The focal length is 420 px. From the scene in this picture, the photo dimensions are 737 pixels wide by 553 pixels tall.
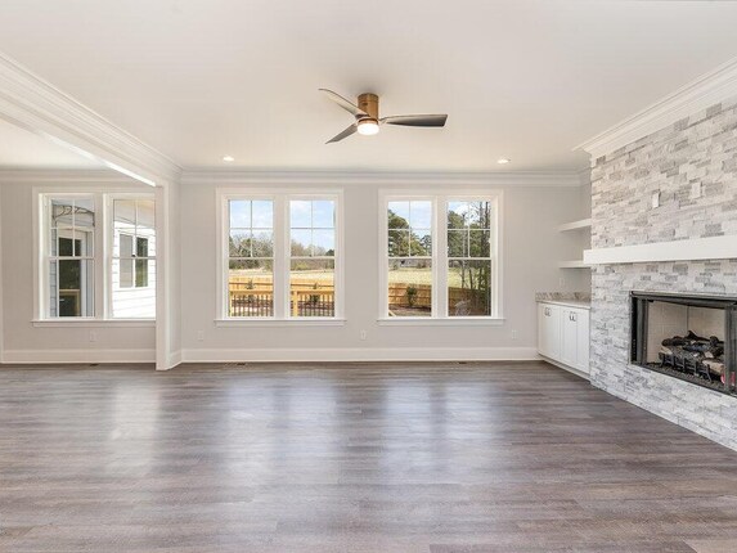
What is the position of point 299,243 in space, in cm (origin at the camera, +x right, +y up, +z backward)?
(-103, 49, -628)

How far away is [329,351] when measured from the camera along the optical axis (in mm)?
6175

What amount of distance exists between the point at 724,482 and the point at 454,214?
4.44 m

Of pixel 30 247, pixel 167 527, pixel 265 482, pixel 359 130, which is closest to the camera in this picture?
pixel 167 527

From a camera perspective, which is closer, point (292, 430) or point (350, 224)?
point (292, 430)

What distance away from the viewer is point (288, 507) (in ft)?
7.79

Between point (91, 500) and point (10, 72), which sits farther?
point (10, 72)

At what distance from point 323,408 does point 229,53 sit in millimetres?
3038

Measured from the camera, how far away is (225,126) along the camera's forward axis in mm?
4197

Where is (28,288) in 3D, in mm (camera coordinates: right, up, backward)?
(-4892, -177, -6102)

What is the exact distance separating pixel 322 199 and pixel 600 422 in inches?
175

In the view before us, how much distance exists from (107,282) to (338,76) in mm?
5059

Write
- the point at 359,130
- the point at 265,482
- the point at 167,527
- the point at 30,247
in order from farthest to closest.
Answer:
the point at 30,247
the point at 359,130
the point at 265,482
the point at 167,527

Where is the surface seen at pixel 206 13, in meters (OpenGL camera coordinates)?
(-0.91, 1.48, -2.38)

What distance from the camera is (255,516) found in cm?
229

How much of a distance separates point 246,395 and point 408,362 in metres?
2.48

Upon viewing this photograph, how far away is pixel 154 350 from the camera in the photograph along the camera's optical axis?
622 centimetres

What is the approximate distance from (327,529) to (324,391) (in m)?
2.43

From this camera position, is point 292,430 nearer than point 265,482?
No

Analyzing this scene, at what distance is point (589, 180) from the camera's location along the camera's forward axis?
19.8 ft

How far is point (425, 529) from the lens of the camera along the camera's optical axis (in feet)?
7.15

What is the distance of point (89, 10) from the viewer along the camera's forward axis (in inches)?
92.5

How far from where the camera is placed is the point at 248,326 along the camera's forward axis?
20.2 feet
